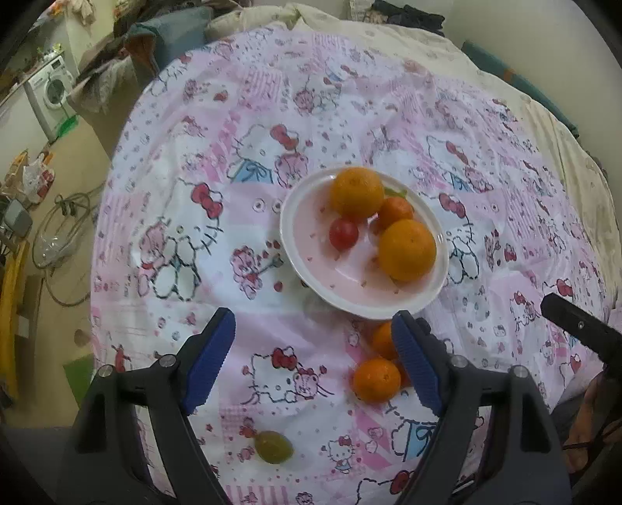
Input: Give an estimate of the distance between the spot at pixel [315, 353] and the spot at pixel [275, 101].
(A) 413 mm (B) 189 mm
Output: A
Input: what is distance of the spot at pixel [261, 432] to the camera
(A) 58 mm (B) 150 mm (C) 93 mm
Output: B
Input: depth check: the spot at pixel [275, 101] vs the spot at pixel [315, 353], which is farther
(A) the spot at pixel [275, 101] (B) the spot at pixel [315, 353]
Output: A
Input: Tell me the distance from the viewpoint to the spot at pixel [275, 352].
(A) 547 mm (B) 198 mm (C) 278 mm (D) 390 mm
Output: B
